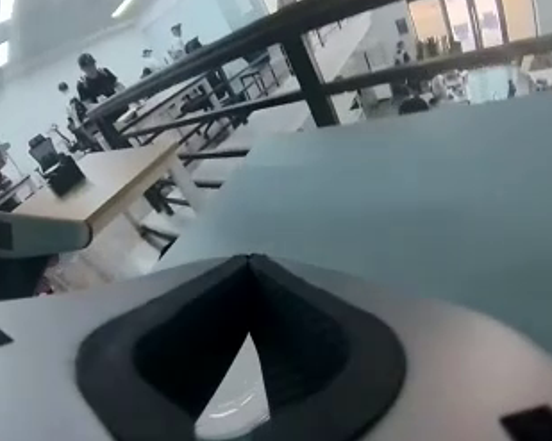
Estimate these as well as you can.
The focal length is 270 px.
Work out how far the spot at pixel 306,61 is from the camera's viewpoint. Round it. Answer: 0.60 m
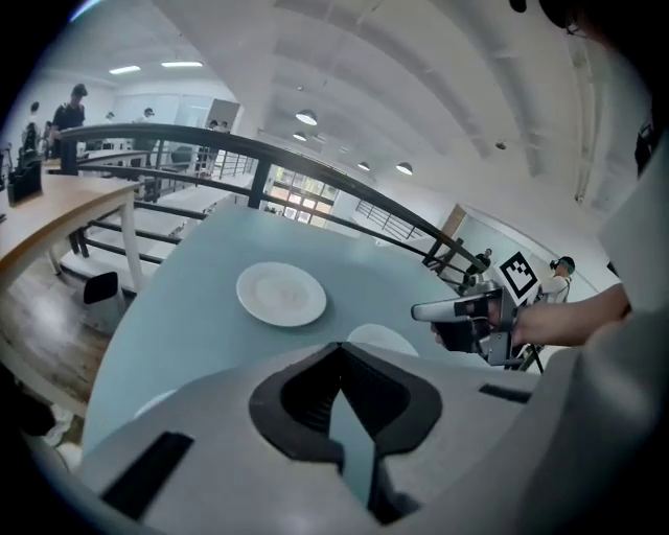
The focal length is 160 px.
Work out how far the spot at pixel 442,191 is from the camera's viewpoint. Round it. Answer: 4.31 m
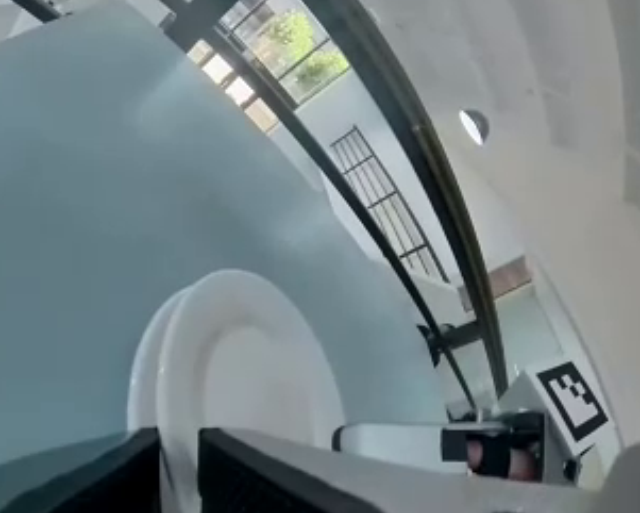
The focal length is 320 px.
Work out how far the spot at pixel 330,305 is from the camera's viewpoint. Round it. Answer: 0.37 m
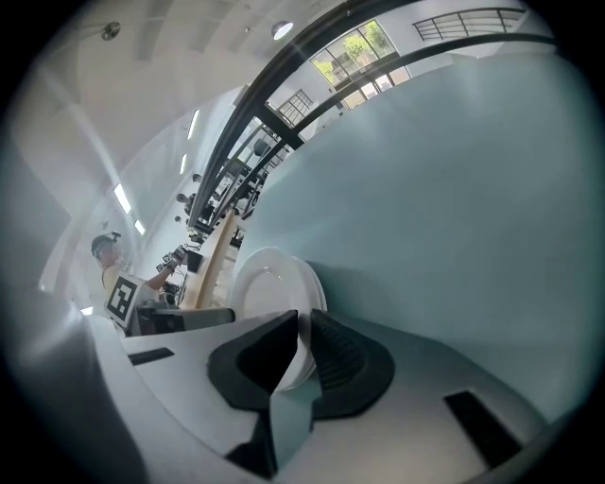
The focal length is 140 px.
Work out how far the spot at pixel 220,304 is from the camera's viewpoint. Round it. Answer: 2.18 m
